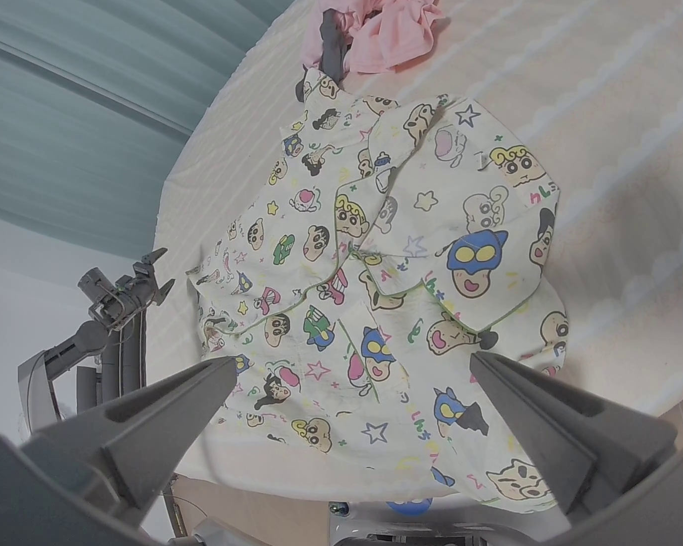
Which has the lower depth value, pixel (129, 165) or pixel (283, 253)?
Closer: pixel (283, 253)
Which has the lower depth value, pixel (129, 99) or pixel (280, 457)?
Closer: pixel (280, 457)
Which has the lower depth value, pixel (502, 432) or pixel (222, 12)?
Closer: pixel (502, 432)
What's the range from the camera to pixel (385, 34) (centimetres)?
It's about 25.3 centimetres away.
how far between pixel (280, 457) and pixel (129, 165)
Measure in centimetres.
198.1 centimetres
